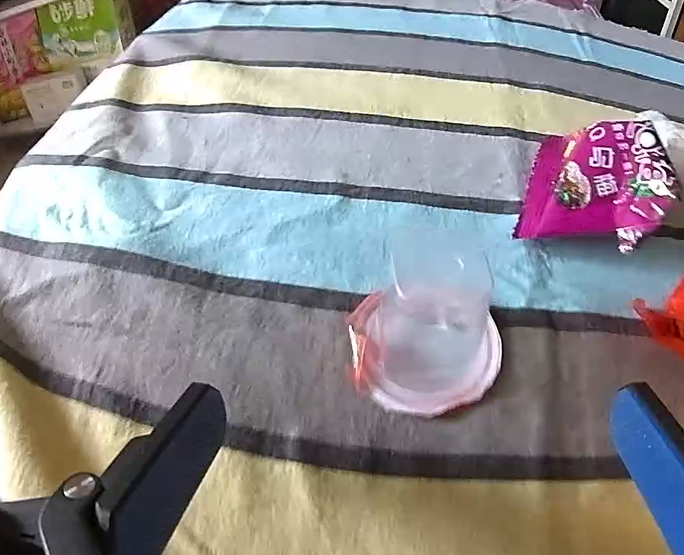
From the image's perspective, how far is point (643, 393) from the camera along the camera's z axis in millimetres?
91

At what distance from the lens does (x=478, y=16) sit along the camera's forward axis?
0.296 m

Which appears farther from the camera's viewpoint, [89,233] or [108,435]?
[89,233]

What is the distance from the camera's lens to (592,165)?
15.1cm

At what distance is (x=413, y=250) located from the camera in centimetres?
16.6

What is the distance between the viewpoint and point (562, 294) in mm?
153

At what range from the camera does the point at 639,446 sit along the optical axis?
0.084 m

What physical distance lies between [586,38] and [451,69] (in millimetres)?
137

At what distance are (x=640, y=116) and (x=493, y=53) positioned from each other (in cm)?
10.2

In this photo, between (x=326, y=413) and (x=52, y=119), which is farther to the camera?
(x=52, y=119)

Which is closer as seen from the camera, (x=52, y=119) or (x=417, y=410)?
(x=417, y=410)

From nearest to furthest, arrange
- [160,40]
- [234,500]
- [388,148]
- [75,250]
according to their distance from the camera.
[234,500] → [75,250] → [388,148] → [160,40]

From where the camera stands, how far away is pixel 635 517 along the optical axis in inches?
4.08

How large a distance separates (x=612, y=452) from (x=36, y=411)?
0.184 meters

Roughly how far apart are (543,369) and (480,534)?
0.184ft

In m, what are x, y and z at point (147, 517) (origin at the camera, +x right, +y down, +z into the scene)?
(-0.038, 0.044, 0.074)

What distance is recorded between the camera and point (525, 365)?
0.451ft

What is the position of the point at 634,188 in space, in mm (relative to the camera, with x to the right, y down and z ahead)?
(103, -31, 141)

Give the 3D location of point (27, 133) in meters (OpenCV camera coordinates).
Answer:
(-0.876, -0.365, 1.025)

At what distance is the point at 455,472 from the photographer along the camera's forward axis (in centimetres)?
12.0

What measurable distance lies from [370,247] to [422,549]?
103mm

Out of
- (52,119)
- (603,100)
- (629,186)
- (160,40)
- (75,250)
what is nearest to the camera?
(629,186)

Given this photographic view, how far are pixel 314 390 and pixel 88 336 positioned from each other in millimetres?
83
